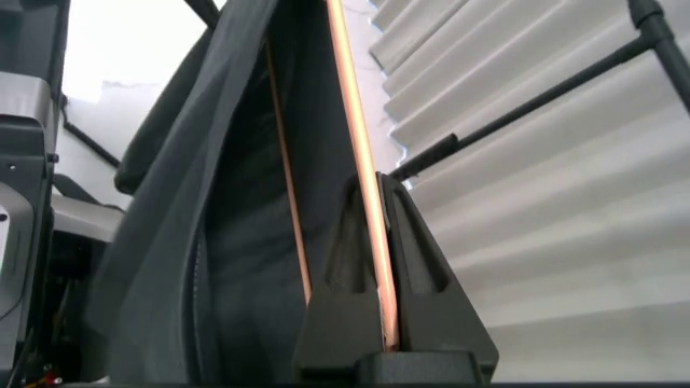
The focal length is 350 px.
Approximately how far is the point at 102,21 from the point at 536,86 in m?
1.539

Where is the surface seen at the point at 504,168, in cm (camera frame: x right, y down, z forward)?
(63.7, -10.0, 136.9)

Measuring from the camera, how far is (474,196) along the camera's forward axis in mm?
1474

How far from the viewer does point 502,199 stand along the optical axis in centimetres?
132.8

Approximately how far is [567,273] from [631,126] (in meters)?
0.481

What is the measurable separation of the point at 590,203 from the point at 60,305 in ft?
4.711

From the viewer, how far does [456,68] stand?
1.586m

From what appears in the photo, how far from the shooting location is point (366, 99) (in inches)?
72.94

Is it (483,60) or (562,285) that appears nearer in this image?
(562,285)

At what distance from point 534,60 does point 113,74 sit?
58.53 inches

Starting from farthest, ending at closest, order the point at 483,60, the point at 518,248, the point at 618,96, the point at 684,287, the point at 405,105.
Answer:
the point at 405,105 → the point at 483,60 → the point at 518,248 → the point at 618,96 → the point at 684,287

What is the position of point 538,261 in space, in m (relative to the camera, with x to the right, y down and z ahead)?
(0.665, 0.230, 1.171)

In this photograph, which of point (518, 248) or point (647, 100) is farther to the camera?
point (518, 248)

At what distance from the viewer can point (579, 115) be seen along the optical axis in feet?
3.722

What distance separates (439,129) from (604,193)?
76.3cm

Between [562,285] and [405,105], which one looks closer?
[562,285]

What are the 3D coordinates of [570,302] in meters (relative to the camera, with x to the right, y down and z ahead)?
(0.712, 0.340, 1.071)

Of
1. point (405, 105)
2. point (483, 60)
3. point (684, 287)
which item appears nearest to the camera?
point (684, 287)

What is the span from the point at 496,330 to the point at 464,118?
2.905 feet

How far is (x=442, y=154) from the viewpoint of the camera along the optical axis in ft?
2.672

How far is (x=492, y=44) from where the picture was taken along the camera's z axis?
1447 millimetres

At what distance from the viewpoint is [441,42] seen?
1.668 metres

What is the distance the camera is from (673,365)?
0.860 meters
